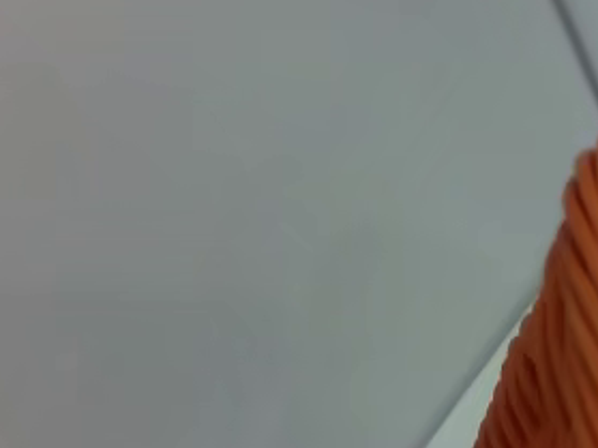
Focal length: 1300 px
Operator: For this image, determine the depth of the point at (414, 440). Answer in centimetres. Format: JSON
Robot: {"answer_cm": 49.1}
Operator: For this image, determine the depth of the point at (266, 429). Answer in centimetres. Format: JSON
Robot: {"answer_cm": 43.5}
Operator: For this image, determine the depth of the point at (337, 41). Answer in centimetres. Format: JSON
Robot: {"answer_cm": 39.5}
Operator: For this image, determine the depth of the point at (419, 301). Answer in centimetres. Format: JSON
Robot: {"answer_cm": 46.4}
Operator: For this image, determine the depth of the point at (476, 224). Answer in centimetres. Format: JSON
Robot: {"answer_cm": 47.1}
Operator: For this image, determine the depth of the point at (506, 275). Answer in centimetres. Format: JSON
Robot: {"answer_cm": 49.4}
